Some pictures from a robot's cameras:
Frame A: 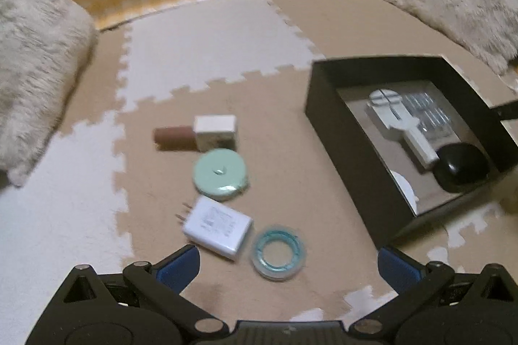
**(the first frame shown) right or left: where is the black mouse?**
right

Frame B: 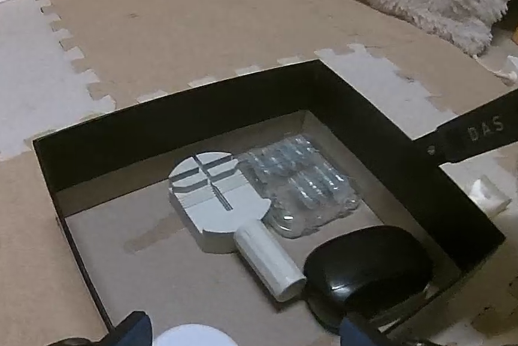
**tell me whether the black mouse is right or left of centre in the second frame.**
right

